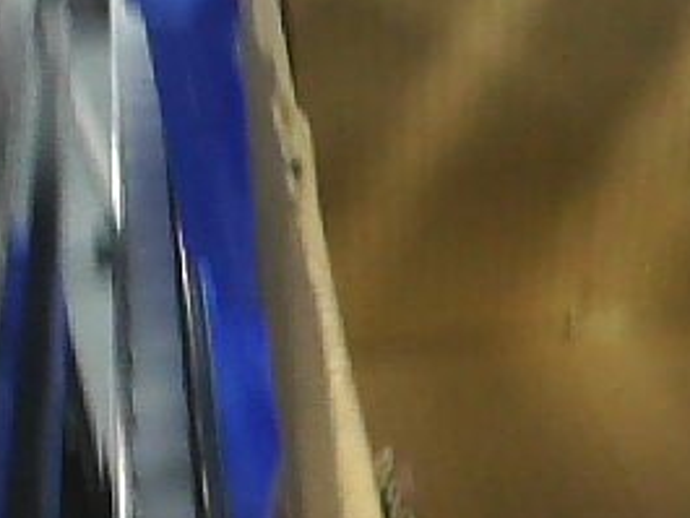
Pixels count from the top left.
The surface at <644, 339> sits 0.553 metres from the camera.
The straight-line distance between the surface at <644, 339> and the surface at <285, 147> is 0.287 metres.
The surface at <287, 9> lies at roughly 0.450 metres from the camera.
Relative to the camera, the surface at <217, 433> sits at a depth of 0.559 metres.
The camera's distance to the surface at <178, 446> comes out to 0.555 metres.
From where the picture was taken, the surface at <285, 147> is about 0.313 metres away.
